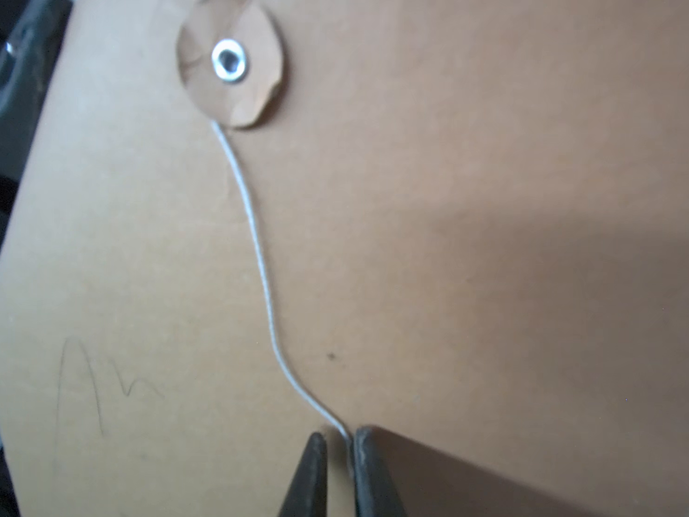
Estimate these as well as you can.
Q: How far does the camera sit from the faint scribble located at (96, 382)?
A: Its depth is about 12.6 cm.
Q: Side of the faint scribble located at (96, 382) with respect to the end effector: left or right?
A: Left, no doubt.
